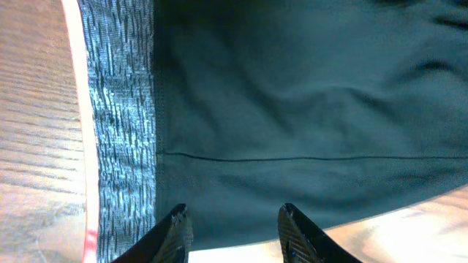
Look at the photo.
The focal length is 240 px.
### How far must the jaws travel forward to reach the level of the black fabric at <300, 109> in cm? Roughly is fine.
11

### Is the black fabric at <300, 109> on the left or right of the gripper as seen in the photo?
right

